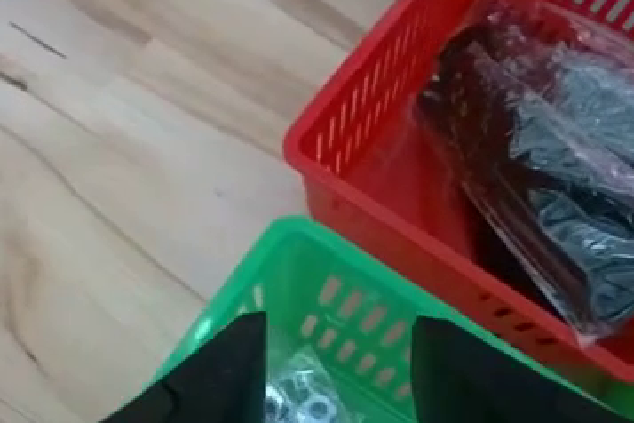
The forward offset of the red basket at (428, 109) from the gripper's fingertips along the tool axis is 13.4 cm.
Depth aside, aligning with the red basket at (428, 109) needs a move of 4.6 cm right and 2.2 cm up.
